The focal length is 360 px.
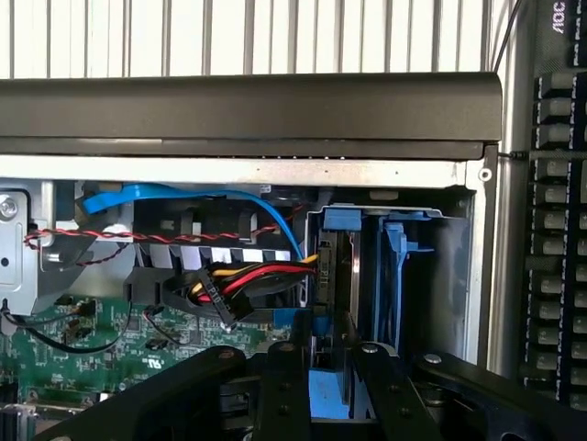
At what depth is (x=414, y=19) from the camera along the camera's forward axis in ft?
1.031

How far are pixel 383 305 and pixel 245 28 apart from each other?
28.0 cm

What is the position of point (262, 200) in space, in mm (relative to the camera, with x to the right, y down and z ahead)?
(-17, -13, 197)

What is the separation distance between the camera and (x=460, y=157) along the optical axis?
0.140m

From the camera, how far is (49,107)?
0.531 feet

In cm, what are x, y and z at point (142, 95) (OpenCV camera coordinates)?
(-6.5, -5.6, 15.5)

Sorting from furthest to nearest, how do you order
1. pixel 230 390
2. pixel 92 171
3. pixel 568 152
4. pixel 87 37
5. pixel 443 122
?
pixel 87 37 → pixel 568 152 → pixel 92 171 → pixel 443 122 → pixel 230 390

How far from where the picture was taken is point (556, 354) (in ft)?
0.873

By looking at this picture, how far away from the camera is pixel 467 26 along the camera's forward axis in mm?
308

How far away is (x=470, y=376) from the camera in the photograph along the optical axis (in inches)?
3.65

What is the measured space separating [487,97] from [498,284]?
21.9 cm

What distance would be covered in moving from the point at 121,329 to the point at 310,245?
0.806ft

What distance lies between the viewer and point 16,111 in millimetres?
164

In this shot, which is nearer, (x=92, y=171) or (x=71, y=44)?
(x=92, y=171)

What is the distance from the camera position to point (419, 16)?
31.3 cm

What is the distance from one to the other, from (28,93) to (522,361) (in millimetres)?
368

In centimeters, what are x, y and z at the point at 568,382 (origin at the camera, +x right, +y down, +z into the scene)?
(20.5, 11.8, 26.7)

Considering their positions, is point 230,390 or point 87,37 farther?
point 87,37

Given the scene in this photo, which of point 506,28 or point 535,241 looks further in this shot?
point 506,28

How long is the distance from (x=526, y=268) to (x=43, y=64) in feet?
1.576

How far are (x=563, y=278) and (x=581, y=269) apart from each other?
0.013 meters

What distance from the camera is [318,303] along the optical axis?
162 mm

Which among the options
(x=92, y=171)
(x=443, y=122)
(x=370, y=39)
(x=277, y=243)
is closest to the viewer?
(x=443, y=122)
